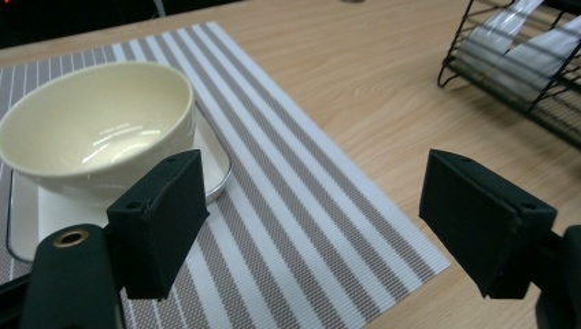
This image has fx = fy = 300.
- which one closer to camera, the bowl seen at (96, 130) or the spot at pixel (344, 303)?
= spot at pixel (344, 303)
